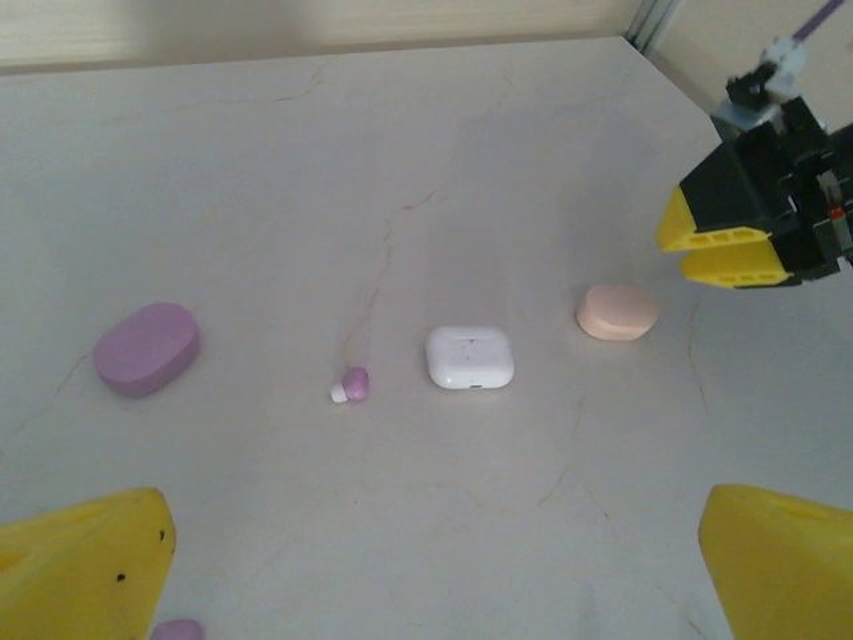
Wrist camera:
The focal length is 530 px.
Prompt: For a 40 millimeters opening, is the white case at column 468, row 358 narrow enough? (Y/N)
Response: N.

Prompt: From the camera, how far is the lilac case at column 145, row 350?
Response: 299 millimeters.

Prompt: How far does the white case at column 468, row 358 lie from the point of view of this shot?
Response: 347 millimeters.

